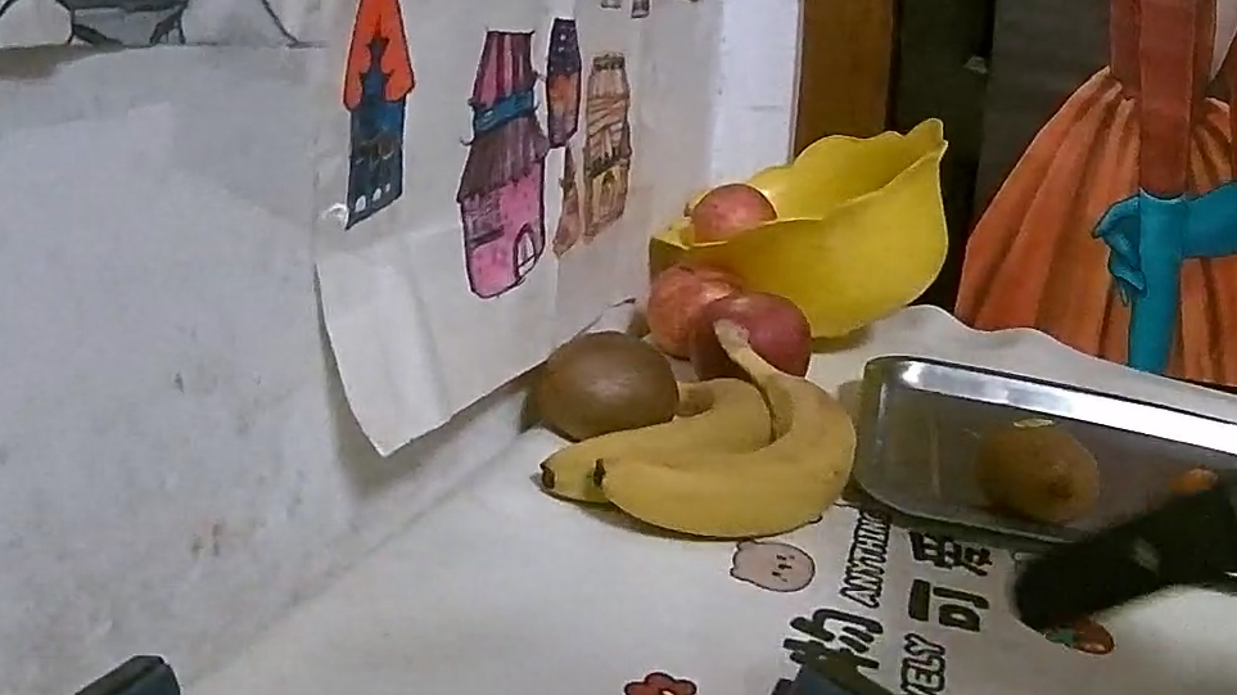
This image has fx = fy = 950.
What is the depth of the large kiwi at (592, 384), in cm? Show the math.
True size ≈ 6.6 cm
Endpoints: (533, 397), (670, 368)
Size in pixels = √((670 - 533)² + (397 - 368)²) = 140 px
Distance from the camera = focal length × true size / size in pixels = 950 × 6.6 / 140 = 44.8 cm
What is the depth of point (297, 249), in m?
0.276
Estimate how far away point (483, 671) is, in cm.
27.9
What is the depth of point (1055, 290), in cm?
93.6
